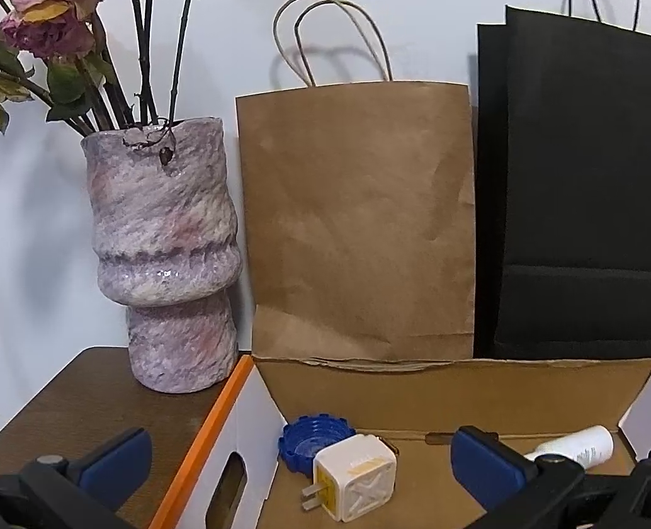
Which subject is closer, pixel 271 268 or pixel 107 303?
pixel 271 268

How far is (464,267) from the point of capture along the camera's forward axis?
15.46 inches

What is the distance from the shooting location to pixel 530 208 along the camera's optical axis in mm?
331

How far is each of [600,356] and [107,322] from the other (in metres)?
0.532

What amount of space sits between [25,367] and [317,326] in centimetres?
45.3

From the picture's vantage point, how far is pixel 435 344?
15.80 inches

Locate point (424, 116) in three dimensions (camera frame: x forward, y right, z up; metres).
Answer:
(0.372, 0.082, 0.123)

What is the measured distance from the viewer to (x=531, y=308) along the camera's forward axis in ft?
1.148

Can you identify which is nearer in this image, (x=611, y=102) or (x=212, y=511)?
(x=212, y=511)

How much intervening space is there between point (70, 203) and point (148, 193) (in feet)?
0.701

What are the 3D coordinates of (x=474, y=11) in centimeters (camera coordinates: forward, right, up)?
(38.8, 14.3, 24.5)

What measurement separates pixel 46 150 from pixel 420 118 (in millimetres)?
411

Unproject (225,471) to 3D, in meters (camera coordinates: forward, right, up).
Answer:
(0.243, -0.057, -0.116)

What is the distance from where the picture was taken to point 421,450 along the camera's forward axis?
325 mm

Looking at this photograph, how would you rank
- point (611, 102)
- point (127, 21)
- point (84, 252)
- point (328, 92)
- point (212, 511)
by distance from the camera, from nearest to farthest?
point (212, 511)
point (611, 102)
point (328, 92)
point (127, 21)
point (84, 252)

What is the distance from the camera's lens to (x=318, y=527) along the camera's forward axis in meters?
0.257

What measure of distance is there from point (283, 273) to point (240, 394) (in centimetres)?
15.5

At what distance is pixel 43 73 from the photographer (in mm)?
353

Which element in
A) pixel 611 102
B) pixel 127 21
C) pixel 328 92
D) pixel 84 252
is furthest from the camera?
pixel 84 252

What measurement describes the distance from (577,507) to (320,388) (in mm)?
268

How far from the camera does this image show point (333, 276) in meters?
0.409

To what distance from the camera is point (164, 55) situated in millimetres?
427

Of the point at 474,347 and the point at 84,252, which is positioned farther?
the point at 84,252
